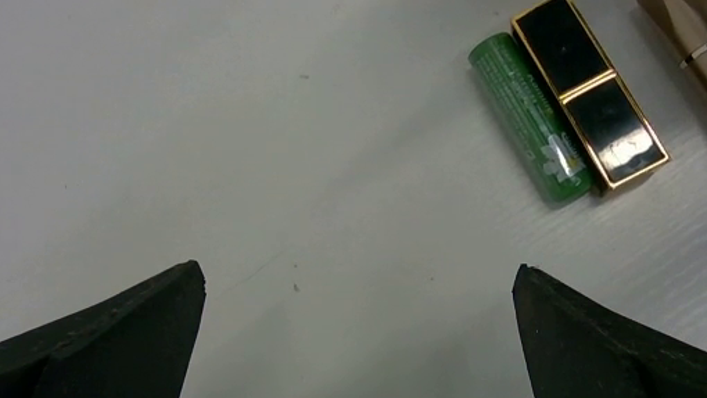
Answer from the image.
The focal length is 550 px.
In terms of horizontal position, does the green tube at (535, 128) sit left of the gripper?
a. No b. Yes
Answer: a. No
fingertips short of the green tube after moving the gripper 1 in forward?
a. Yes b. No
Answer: a. Yes
